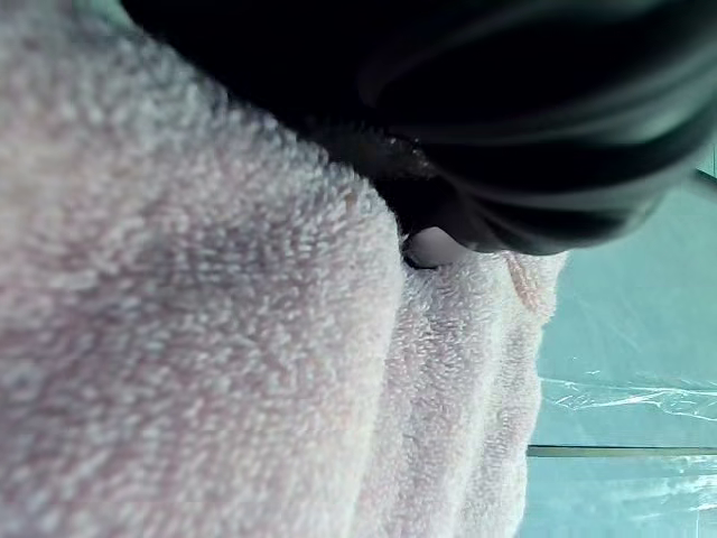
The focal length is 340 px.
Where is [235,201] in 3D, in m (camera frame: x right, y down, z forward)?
(-0.025, -0.015, 0.066)

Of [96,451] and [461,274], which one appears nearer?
[96,451]

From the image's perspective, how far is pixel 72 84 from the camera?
0.047m

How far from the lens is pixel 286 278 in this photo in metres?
0.070

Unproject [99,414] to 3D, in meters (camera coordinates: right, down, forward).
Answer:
(-0.040, 0.020, 0.050)

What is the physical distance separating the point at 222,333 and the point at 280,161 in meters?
0.036

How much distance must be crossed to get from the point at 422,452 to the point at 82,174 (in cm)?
9.0

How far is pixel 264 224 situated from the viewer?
0.069m

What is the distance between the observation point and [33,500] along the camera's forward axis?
0.043 meters

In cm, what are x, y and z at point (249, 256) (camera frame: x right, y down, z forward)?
(-2.3, -0.5, 6.7)

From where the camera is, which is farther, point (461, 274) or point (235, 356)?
point (461, 274)

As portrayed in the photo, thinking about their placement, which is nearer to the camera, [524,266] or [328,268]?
[328,268]

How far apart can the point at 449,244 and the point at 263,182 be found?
0.044 m

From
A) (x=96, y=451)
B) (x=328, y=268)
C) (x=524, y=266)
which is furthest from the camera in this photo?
(x=524, y=266)

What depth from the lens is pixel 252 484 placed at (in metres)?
0.061

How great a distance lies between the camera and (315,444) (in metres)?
0.070

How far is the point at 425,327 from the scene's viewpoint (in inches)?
3.34

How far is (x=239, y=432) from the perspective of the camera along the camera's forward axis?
6.0cm

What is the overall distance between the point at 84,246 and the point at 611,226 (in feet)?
0.300

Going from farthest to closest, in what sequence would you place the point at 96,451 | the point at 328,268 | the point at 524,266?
1. the point at 524,266
2. the point at 328,268
3. the point at 96,451

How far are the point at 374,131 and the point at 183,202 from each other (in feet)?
0.132

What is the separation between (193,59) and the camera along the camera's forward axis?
59mm
